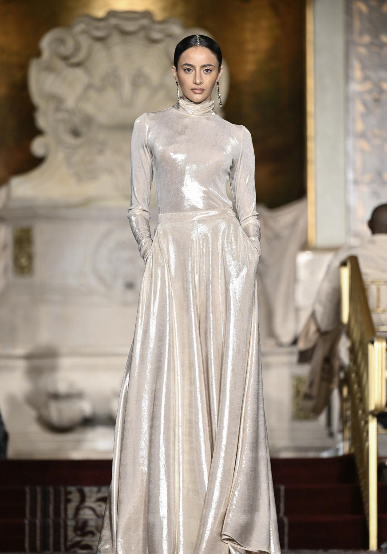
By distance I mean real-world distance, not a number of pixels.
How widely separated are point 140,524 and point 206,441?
0.39 meters

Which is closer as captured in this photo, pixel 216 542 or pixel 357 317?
pixel 216 542

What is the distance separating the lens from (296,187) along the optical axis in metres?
19.4

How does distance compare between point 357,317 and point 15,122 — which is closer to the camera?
point 357,317

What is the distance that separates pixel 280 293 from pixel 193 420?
1110 cm

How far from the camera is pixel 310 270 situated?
1747cm

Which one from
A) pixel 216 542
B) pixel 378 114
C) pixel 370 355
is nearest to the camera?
pixel 216 542

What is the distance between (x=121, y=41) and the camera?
19.0m

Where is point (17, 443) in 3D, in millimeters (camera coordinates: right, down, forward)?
(-1491, 1406, 17803)

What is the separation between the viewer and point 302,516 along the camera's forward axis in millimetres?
10865

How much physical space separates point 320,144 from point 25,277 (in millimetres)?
2855

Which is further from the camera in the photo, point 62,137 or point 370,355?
point 62,137

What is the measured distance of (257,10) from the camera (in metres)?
19.8

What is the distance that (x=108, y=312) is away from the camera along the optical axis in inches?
726

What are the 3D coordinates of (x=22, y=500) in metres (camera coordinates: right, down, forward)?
(-0.89, 1.17, 11.02)

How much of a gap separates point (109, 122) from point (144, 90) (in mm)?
428

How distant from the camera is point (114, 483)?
739cm

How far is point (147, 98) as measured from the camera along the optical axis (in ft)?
61.7

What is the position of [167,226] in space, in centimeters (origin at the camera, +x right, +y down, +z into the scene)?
(-9, -18, 768)

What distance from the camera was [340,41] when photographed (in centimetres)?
1795

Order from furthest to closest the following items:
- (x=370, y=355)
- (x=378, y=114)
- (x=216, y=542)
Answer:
(x=378, y=114) → (x=370, y=355) → (x=216, y=542)

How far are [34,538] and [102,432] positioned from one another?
24.1ft

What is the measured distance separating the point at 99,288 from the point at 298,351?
5341mm
